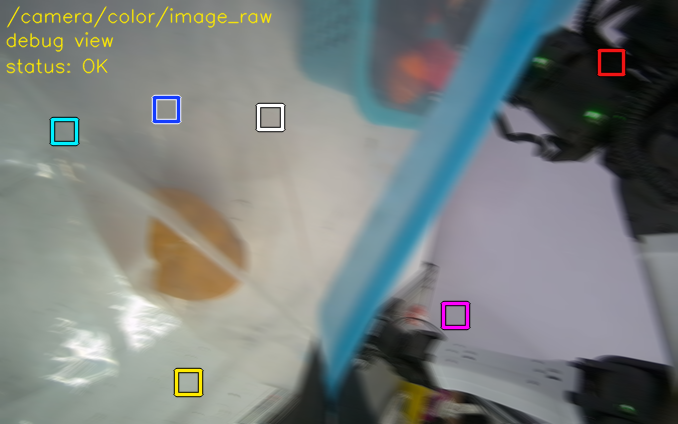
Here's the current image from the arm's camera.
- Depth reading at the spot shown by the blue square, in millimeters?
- Approximately 169 millimeters.
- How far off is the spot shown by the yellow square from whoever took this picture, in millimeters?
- Approximately 238 millimeters.
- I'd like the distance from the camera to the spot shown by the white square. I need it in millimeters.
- Approximately 226 millimeters.
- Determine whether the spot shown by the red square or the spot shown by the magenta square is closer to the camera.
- The spot shown by the red square.
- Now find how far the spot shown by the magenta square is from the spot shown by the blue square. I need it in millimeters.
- Approximately 848 millimeters.
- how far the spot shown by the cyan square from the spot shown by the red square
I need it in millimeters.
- Approximately 377 millimeters.
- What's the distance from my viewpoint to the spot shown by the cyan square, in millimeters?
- Approximately 137 millimeters.
